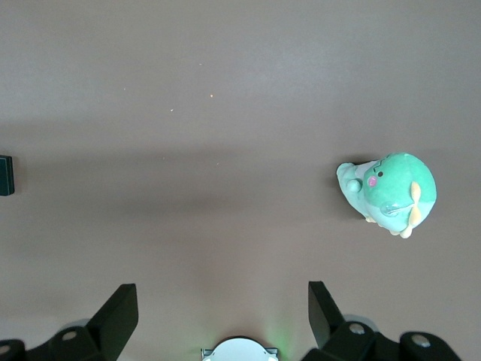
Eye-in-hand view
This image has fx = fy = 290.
### Compute the x-y correction (end-effector frame, no approach) needed to point the gripper at the pale green soft toy.
Right: 0.234 m, up: 0.017 m.

### How much reach is still needed along the approach axis to get level with the pale green soft toy?
Approximately 0.265 m.

